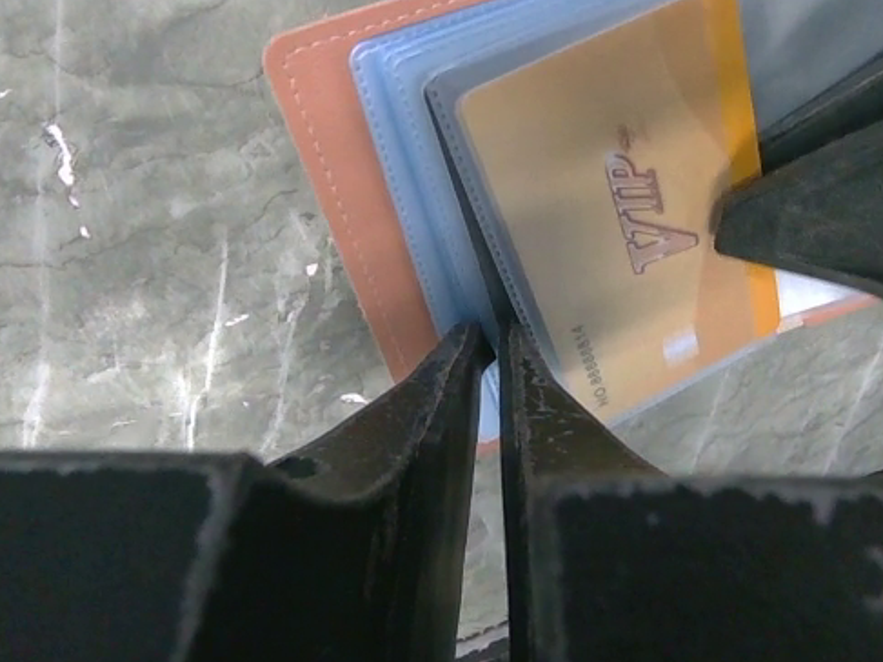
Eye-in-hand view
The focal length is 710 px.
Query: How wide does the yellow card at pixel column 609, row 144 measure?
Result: 5.4 cm wide.
